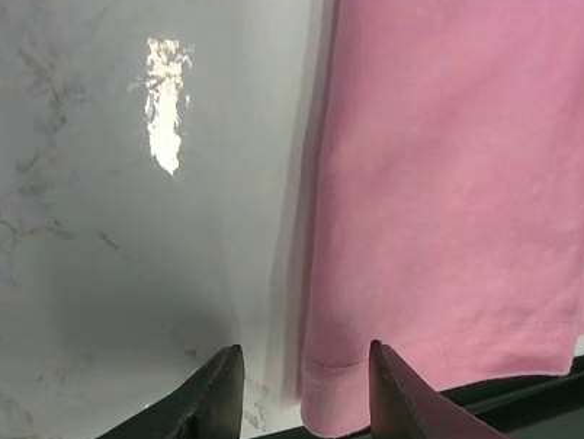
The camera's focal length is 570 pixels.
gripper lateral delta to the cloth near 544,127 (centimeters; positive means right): 7.2
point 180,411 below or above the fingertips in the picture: below
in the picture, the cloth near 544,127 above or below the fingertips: above
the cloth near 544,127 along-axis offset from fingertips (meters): 0.062
